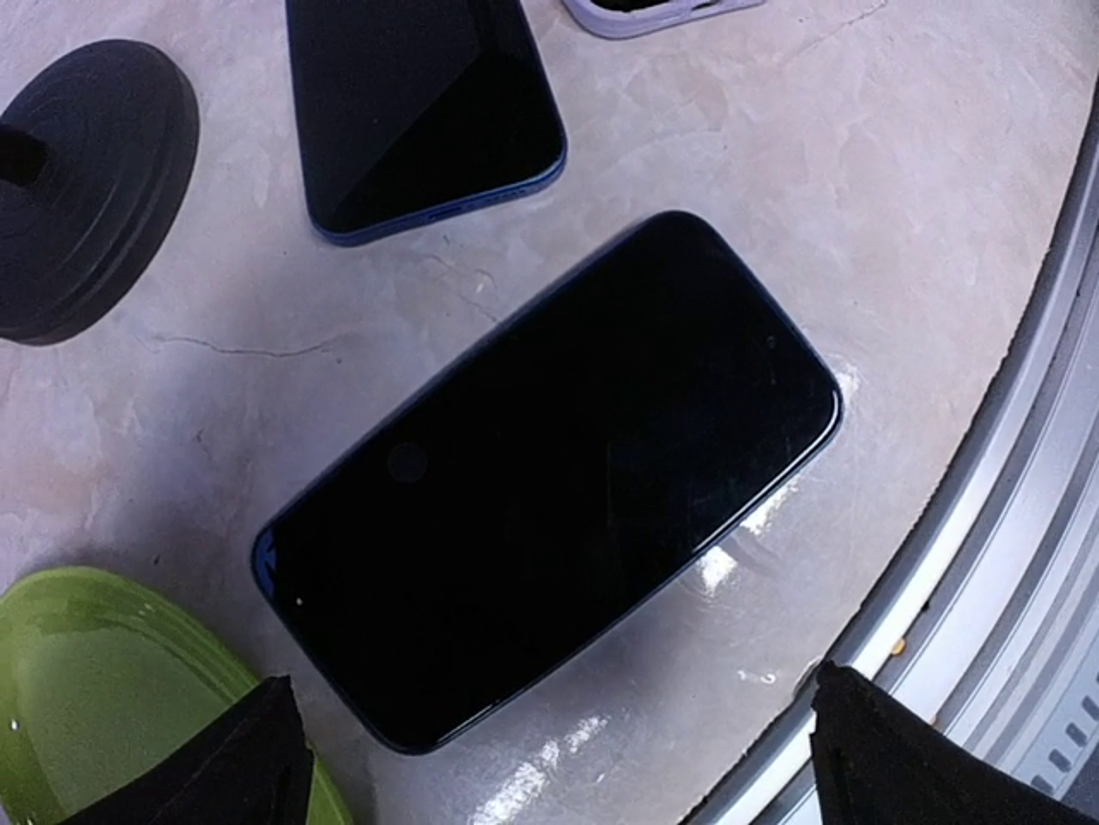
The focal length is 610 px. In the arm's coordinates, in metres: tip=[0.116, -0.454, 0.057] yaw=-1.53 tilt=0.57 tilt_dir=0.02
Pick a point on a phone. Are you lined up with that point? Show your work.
Phone: pixel (608, 433)
Where the gripper would land: (555, 648)
Offset right in the picture ~ 0.013 m
Offset up in the picture ~ 0.051 m
Picture right, in the arm's axes = (cos(yaw), sin(yaw)) = (cos(-1.53), sin(-1.53)) = (0.041, -0.999)
Picture up, in the arm's axes = (-sin(yaw), cos(yaw)) = (0.999, 0.041)
Move = offset right * picture right + offset up * picture up = 0.013 * (0.041, -0.999) + 0.051 * (0.999, 0.041) = (0.051, -0.011) m
New position = tip + move = (0.116, -0.454) + (0.051, -0.011) = (0.167, -0.465) m
Length of the move = sqrt(0.051**2 + (-0.011)**2) = 0.052 m
Lined up (within 0.02 m)? 0.052 >= 0.02, so no
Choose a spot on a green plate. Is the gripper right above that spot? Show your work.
Green plate: pixel (112, 678)
Where the gripper would land: (555, 648)
Offset right in the picture ~ -0.134 m
Offset up in the picture ~ -0.022 m
Picture right, in the arm's axes = (cos(yaw), sin(yaw)) = (cos(-1.53), sin(-1.53)) = (0.041, -0.999)
Picture up, in the arm's axes = (-sin(yaw), cos(yaw)) = (0.999, 0.041)
Move = offset right * picture right + offset up * picture up = -0.134 * (0.041, -0.999) + (-0.022) * (0.999, 0.041) = (-0.027, 0.133) m
New position = tip + move = (0.116, -0.454) + (-0.027, 0.133) = (0.089, -0.321) m
Length of the move = sqrt((-0.027)**2 + 0.133**2) = 0.136 m
Lined up (within 0.02 m)? 0.136 >= 0.02, so no
